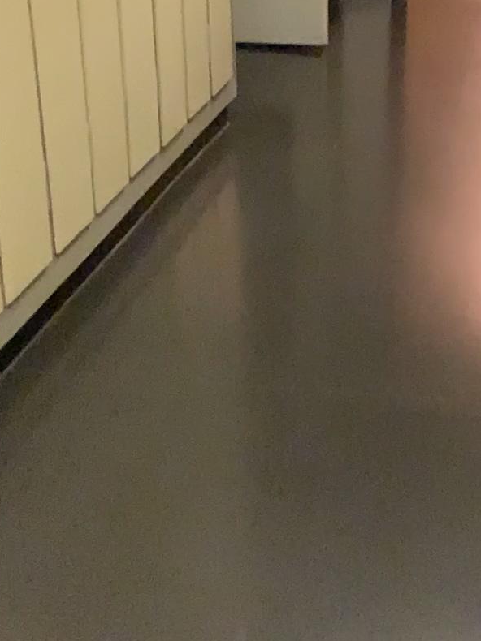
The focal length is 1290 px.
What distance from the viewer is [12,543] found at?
2446 millimetres

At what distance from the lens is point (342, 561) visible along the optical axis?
2366 mm

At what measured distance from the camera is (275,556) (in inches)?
94.1

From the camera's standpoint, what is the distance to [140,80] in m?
3.83

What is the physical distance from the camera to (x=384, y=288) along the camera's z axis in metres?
3.46

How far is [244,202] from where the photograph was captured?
4095 mm

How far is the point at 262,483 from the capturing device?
261 cm

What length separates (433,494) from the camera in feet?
8.38
